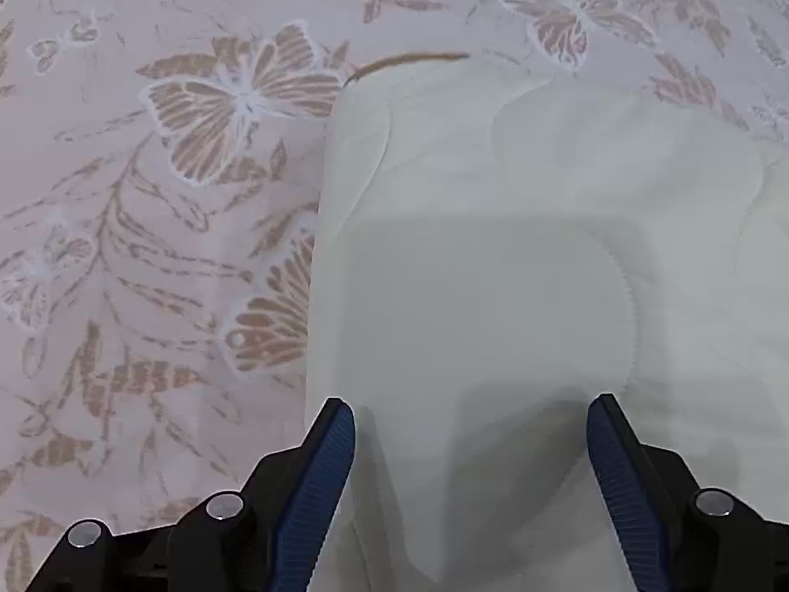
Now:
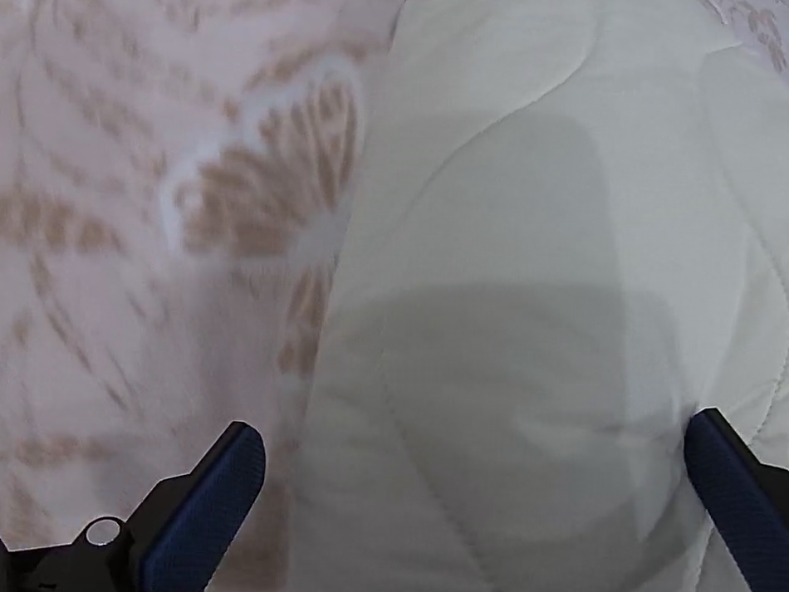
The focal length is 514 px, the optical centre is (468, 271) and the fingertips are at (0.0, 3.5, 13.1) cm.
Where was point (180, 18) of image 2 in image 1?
[195, 223]
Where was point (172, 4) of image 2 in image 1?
[186, 215]
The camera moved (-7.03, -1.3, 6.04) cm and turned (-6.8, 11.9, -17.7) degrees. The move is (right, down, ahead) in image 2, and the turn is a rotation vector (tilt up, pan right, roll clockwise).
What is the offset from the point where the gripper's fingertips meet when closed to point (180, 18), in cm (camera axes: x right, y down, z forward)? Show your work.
In image 1: (195, 223)
Lens distortion: too large to triangulate
Depth by eye ≈ 14.0 cm
Right of the camera ≈ -9.9 cm
Down from the camera ≈ -8.7 cm
From the fingertips = (right, down, depth) - fingertips = (-9.9, -8.7, 14.0) - (0.0, 3.5, 13.1) = (-9.9, -12.2, 0.9) cm
Between the fingers? no
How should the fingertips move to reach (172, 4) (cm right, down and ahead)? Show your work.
In image 1: (186, 215)
Lens distortion: too large to triangulate
Depth by eye ≈ 13.9 cm
Right of the camera ≈ -10.3 cm
Down from the camera ≈ -9.3 cm
From the fingertips = (right, down, depth) - fingertips = (-10.3, -9.3, 13.9) - (0.0, 3.5, 13.1) = (-10.3, -12.8, 0.8) cm
Between the fingers? no
